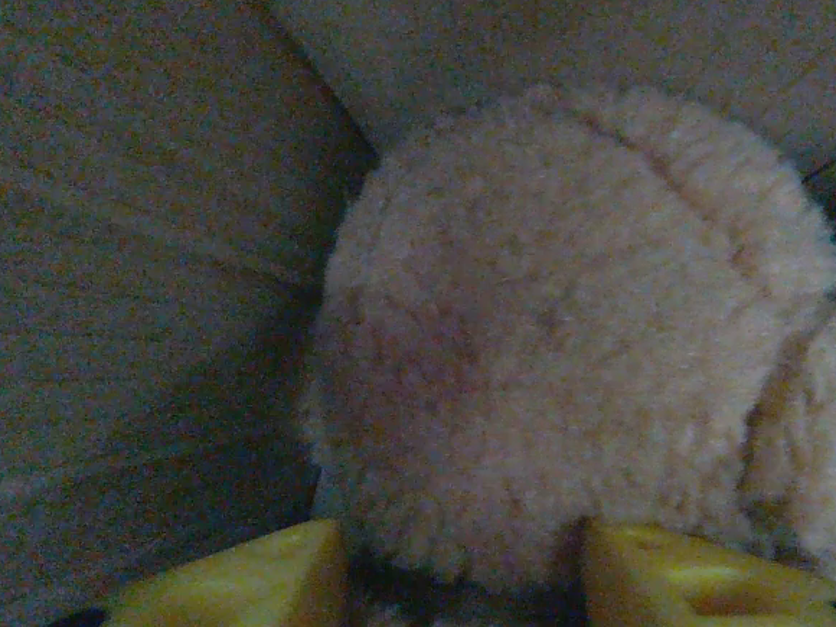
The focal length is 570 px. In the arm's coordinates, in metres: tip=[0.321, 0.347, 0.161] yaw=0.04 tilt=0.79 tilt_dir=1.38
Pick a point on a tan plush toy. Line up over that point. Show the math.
Tan plush toy: at (584, 319)
Spot straight below the gripper: (465, 541)
Error right in the picture ≈ 0.014 m
Error up in the picture ≈ 0.032 m
Picture right, in the arm's axes = (cos(yaw), sin(yaw)) = (cos(0.04), sin(0.04)) = (0.999, 0.040)
Picture up, in the arm's axes = (-sin(yaw), cos(yaw)) = (-0.040, 0.999)
Move = error right · picture right + error up · picture up = 0.014 · (0.999, 0.040) + 0.032 · (-0.040, 0.999) = (0.013, 0.033) m
Goal = tip + move = (0.321, 0.347) + (0.013, 0.033) = (0.334, 0.380) m
Distance to move = √(0.013² + 0.033²) = 0.035 m
Lined up to begin with (within 0.02 m)? 0.035 ≥ 0.02, so no
